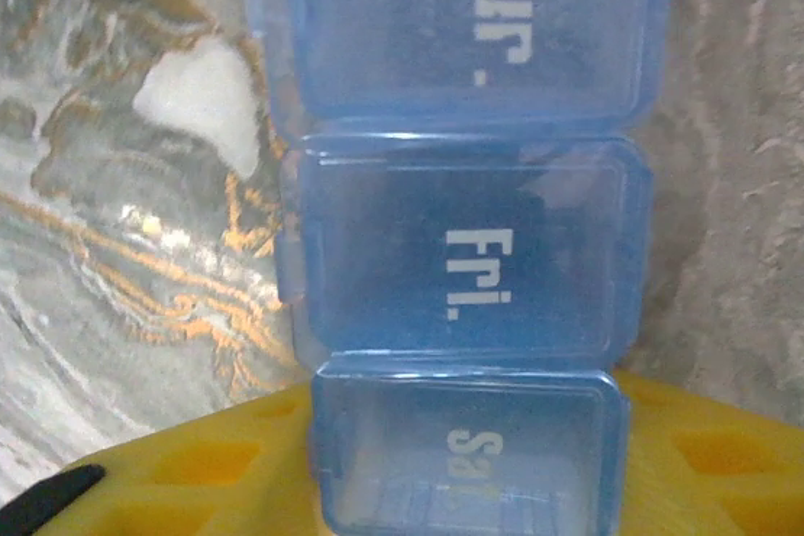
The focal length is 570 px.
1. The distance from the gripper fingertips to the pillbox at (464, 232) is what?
About 0.040 meters straight-line.
